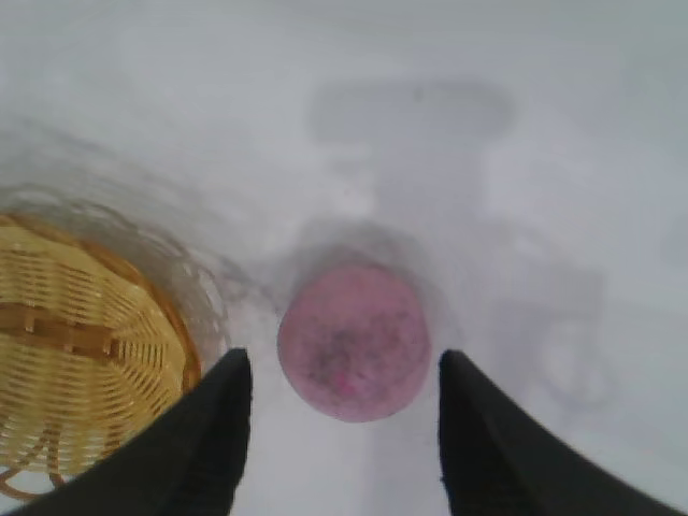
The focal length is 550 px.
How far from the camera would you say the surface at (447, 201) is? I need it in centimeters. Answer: 23.0 cm
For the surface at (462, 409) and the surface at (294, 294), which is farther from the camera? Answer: the surface at (294, 294)
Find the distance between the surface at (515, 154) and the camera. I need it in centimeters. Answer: 22.5 cm
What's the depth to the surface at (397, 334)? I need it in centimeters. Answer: 20.1 cm
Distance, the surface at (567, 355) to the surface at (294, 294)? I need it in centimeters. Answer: 11.8 cm
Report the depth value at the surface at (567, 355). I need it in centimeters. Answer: 23.2 cm
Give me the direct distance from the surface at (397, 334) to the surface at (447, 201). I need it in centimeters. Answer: 6.4 cm
